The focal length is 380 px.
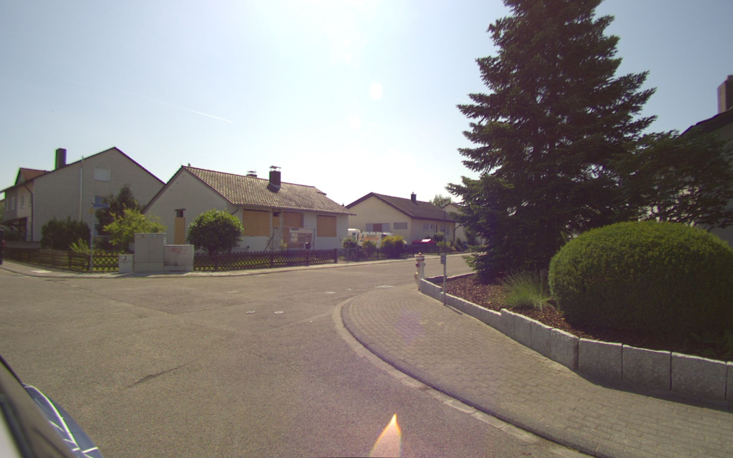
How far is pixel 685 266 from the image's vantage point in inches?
179

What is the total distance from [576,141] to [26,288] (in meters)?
16.4

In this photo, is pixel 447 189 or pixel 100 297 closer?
pixel 100 297

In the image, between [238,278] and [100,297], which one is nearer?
[100,297]

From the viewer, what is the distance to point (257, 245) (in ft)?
79.8

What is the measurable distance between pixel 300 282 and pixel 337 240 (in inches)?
700

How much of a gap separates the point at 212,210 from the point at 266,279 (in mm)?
11349

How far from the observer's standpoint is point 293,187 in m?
32.9

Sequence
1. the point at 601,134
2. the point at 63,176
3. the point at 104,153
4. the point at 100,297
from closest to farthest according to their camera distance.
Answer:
the point at 100,297 → the point at 601,134 → the point at 63,176 → the point at 104,153

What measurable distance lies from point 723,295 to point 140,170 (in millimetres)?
45129

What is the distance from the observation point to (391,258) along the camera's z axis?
2840 centimetres

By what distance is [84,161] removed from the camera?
35.9 meters

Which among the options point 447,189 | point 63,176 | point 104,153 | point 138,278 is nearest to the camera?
point 447,189

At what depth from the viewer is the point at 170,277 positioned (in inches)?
574

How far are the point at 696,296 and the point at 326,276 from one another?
1199 centimetres

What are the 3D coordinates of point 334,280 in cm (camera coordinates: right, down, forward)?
(-93, 182, 1339)

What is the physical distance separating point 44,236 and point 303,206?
18.4 meters

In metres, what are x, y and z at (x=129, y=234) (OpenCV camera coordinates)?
(-11.42, 0.34, 18.84)

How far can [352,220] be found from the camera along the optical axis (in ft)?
150

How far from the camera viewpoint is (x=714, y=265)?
447cm

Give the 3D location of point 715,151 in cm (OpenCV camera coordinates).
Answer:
(594, -124, 639)

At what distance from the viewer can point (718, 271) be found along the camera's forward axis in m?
4.43

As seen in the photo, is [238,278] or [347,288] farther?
[238,278]
